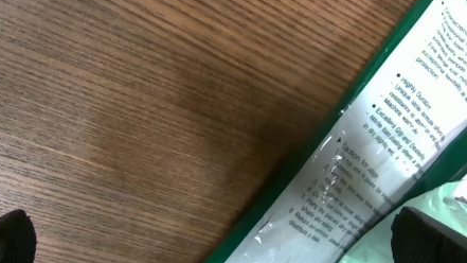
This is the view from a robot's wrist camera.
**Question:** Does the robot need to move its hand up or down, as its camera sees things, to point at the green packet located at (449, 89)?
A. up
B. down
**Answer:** A

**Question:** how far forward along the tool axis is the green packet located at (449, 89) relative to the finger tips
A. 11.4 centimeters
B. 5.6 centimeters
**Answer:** B

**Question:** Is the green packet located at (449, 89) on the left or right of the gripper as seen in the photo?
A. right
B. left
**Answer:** A

